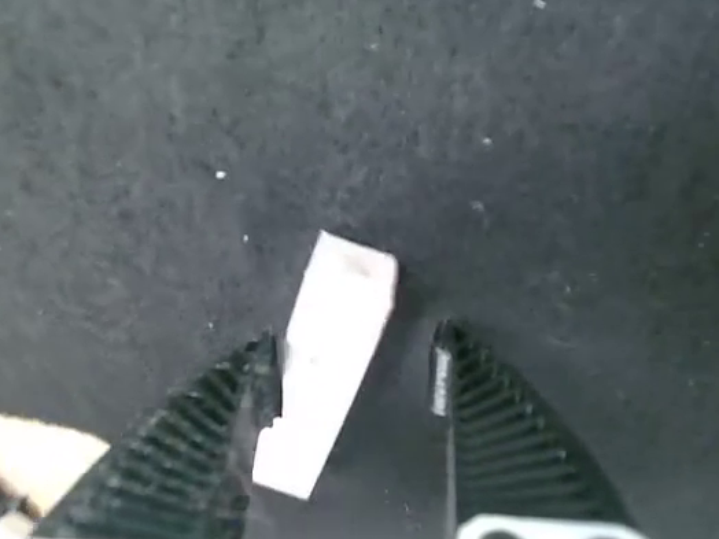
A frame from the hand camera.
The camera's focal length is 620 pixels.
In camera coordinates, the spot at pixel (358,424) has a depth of 15 centimetres.
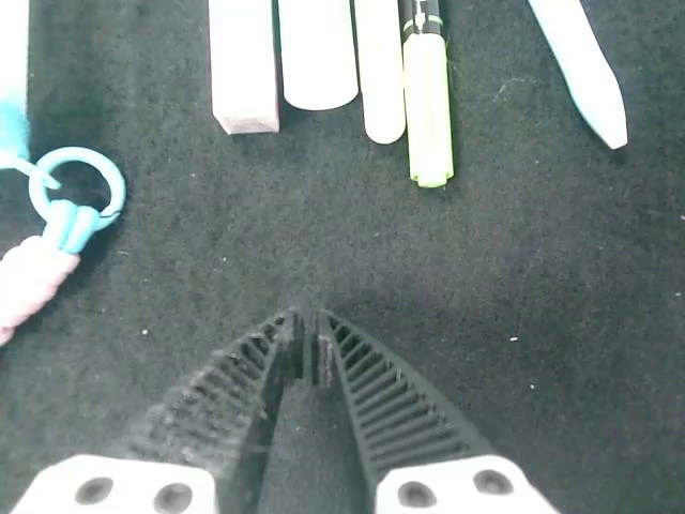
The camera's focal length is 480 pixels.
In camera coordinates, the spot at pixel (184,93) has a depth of 15 centimetres.
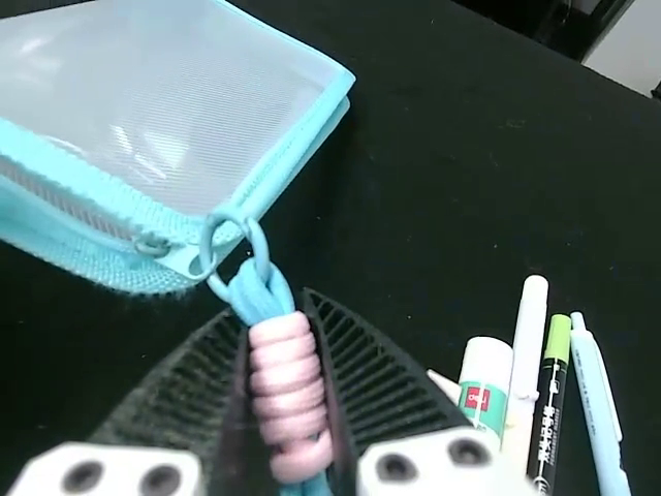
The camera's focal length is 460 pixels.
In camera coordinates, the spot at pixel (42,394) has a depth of 18 centimetres.
